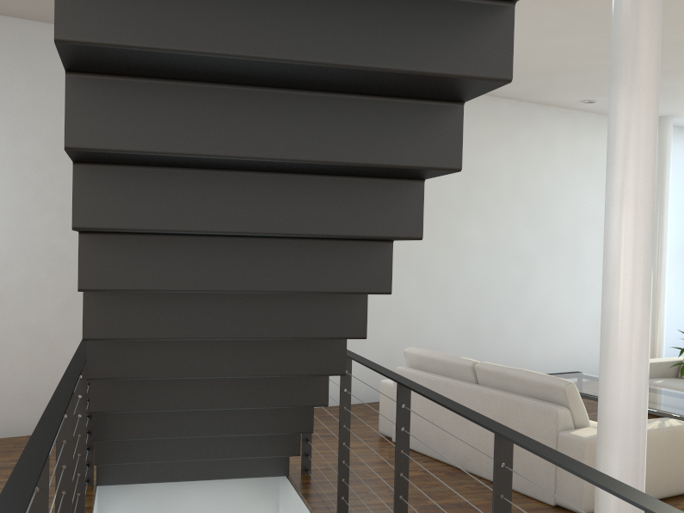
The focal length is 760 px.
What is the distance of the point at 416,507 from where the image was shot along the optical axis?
335cm

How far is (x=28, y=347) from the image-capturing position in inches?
174

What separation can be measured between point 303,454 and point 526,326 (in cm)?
323

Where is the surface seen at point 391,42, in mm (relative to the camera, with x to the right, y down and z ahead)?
(99, -434, 1560)

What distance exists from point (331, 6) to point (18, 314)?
3498 mm

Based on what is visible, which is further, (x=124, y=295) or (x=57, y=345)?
(x=57, y=345)

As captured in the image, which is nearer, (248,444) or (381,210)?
(381,210)

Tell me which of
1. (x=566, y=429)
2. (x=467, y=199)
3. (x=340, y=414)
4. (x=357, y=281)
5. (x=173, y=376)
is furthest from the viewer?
(x=467, y=199)

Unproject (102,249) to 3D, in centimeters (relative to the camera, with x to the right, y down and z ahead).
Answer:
(-67, -2, 212)

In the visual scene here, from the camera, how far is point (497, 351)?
631 centimetres

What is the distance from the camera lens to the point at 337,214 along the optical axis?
2.04m

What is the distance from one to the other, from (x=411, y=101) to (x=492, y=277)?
4593mm

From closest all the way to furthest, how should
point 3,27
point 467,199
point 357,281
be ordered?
point 357,281 → point 3,27 → point 467,199

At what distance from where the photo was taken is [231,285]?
222cm

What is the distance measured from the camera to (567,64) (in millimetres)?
5130

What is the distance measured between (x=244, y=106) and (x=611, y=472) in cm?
160

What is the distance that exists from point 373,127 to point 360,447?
2.91 meters

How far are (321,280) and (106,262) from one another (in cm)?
62

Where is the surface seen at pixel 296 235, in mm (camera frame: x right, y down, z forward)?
(-121, -56, 2017)

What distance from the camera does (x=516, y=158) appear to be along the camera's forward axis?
251 inches

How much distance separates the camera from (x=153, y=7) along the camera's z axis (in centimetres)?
143

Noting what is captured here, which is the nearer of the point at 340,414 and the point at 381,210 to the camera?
the point at 381,210

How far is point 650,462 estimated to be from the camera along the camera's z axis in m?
3.48
